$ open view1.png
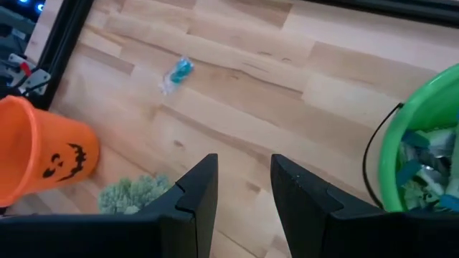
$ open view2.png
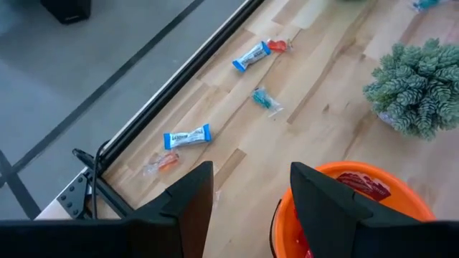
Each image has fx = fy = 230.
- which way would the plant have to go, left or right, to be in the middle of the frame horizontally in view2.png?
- left
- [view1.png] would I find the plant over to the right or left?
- left
